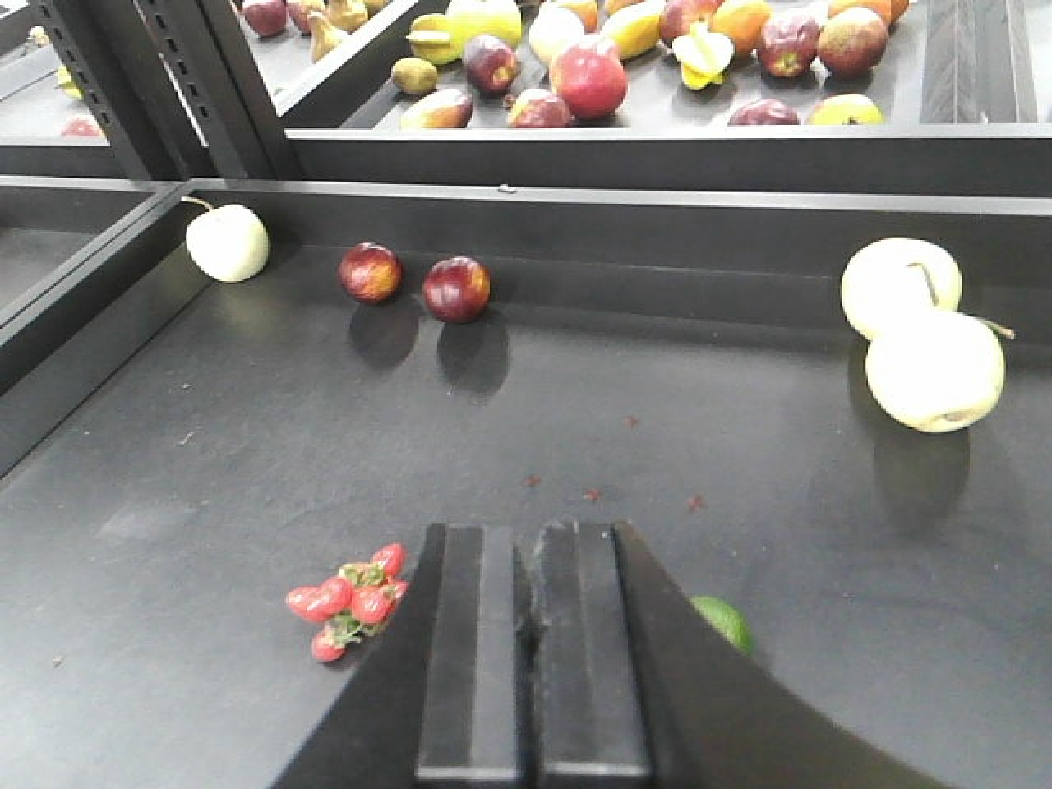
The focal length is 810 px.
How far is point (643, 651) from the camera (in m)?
0.09
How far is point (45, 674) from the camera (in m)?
0.56
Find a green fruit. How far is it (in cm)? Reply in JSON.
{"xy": [415, 74], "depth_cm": 119.5}
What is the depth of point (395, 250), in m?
0.91
